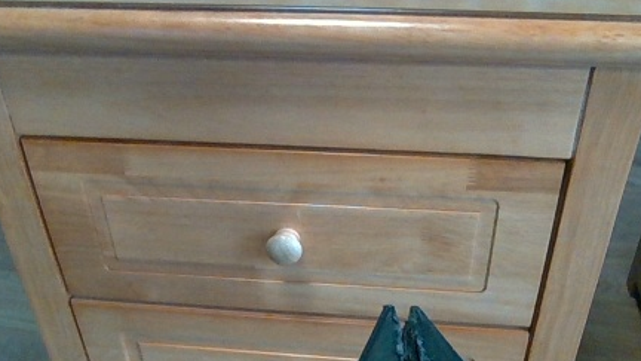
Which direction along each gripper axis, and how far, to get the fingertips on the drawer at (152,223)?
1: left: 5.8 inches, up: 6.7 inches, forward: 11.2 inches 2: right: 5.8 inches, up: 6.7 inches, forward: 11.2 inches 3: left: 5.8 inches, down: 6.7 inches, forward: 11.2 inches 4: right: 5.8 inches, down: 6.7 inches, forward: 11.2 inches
3: left: 5.8 inches, down: 6.7 inches, forward: 11.2 inches
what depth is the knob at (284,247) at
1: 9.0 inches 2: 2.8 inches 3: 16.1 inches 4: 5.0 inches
3: 16.1 inches
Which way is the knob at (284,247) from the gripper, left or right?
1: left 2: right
1: left
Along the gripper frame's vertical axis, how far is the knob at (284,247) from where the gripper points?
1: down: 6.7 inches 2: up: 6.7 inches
1: down: 6.7 inches
